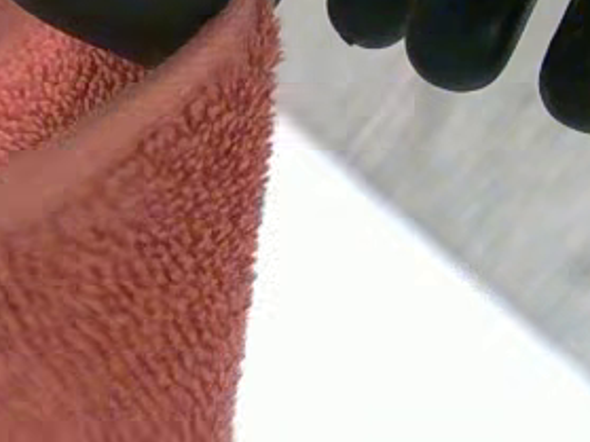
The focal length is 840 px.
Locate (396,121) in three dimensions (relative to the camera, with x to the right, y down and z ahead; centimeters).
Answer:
(8.6, -8.4, 69.7)

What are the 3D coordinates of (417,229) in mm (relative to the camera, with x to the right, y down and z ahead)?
(102, 6, 696)

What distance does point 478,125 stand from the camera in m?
0.66

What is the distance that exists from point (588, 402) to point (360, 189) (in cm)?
24.3

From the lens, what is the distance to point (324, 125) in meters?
0.73

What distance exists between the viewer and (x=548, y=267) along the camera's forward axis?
644mm

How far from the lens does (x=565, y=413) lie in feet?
1.91

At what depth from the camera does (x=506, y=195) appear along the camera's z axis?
655 mm

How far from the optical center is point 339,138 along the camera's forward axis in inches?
28.62

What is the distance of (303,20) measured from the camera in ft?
2.41

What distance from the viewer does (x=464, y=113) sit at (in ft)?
2.19

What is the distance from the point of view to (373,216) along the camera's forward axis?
678mm

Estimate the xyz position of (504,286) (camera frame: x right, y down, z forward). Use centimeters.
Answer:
(16.6, 5.1, 66.4)
